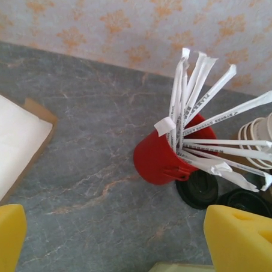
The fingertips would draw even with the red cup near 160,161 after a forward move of twenty-four centimetres.
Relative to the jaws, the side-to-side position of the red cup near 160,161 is seven centimetres to the right.
